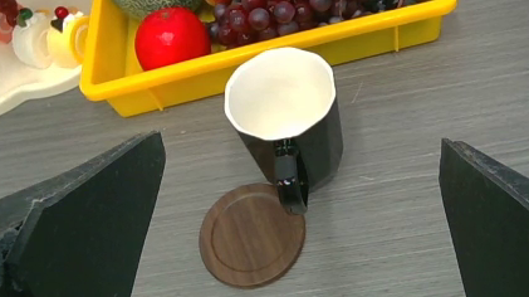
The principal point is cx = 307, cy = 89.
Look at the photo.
Please provide the x, y, z coordinates, in cm, of the black mug in a frame centered at the closed fingertips of the gripper and aligned with the camera (x forward, y left, z up). -> (22.2, 1.6, 0.6)
